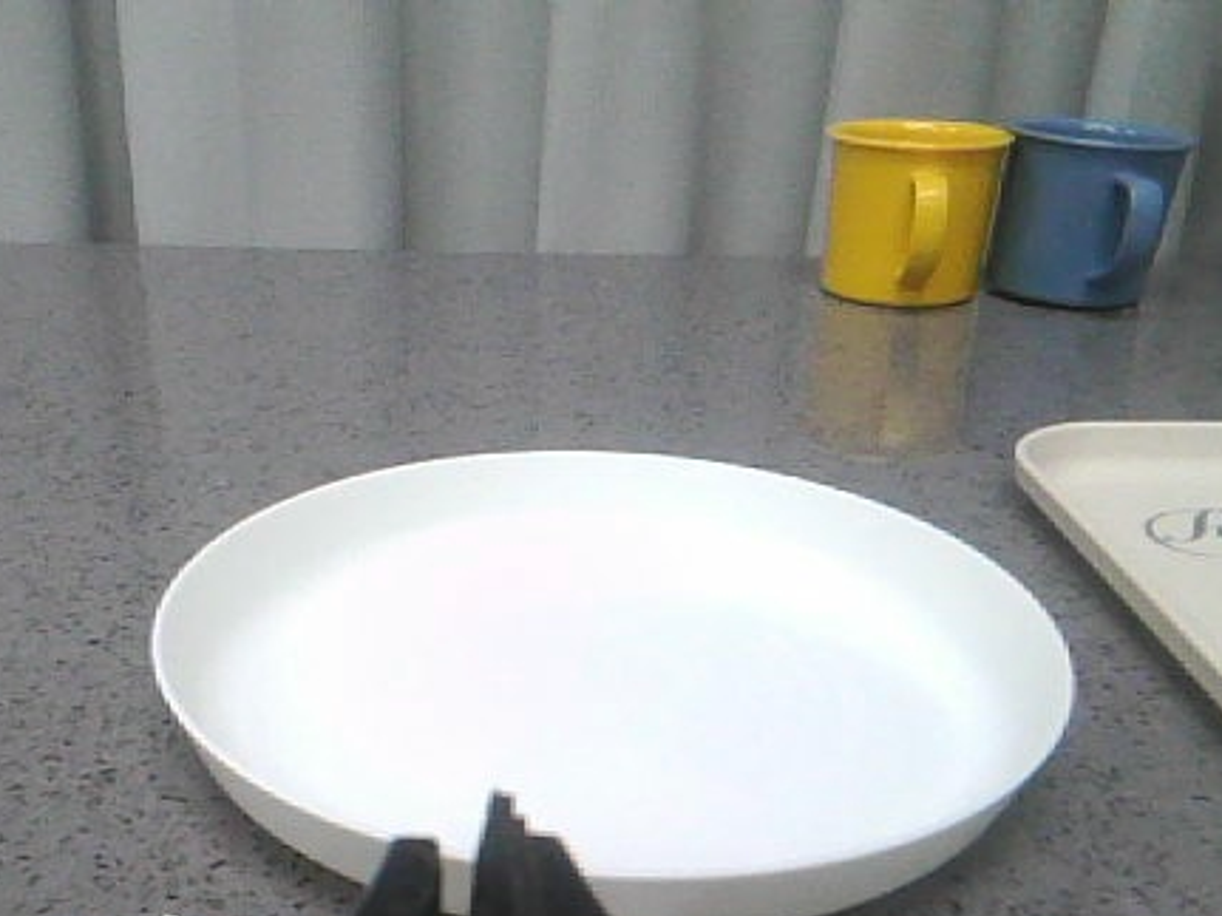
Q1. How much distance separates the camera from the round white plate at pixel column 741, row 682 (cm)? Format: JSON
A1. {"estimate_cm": 30.3}

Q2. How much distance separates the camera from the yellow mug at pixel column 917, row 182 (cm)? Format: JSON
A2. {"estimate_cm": 56.6}

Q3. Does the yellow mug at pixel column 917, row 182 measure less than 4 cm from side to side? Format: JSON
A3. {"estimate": false}

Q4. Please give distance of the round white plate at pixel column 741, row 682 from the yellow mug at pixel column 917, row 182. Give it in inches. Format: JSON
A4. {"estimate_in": 13.6}

